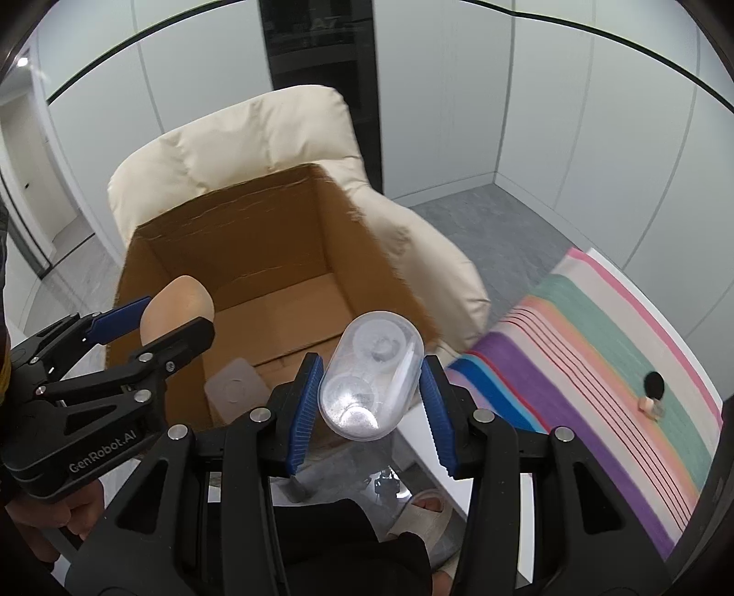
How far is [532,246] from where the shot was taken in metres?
1.127

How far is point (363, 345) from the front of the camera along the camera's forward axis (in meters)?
0.127

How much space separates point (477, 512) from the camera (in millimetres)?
42

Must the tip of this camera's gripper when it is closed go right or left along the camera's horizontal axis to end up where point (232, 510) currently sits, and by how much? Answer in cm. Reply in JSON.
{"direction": "left", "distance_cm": 3.0}

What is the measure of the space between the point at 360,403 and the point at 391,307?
0.491 ft

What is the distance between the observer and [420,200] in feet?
4.388

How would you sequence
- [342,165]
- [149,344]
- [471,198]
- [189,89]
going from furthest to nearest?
[471,198] → [189,89] → [342,165] → [149,344]

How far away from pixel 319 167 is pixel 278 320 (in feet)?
0.816

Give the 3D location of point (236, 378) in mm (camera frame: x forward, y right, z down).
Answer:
(344, -179, 123)

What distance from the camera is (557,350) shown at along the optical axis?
0.336m

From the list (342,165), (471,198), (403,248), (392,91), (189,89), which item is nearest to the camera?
(403,248)

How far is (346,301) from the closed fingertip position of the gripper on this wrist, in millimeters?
335

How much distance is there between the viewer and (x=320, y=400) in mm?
112

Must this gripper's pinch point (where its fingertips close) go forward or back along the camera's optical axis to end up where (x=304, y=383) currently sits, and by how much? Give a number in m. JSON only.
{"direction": "back", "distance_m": 0.035}

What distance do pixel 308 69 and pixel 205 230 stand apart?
27.96 inches

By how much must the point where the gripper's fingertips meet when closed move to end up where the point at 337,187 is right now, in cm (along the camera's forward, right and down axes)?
(16.3, -3.4, -14.7)

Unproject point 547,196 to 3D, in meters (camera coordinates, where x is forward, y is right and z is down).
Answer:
(1.168, 0.906, -0.470)

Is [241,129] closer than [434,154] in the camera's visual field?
Yes

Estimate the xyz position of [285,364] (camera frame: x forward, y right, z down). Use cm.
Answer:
(39.5, -12.1, 11.1)

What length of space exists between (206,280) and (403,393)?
16.32 inches

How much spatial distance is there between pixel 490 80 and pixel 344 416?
145.9 centimetres

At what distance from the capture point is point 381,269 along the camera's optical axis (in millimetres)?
245

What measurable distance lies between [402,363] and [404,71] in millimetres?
1102

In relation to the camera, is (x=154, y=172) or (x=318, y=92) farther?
(x=318, y=92)

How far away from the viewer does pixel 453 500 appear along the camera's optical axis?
0.781 ft

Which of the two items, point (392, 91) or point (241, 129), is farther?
point (392, 91)

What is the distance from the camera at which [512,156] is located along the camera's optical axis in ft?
4.124
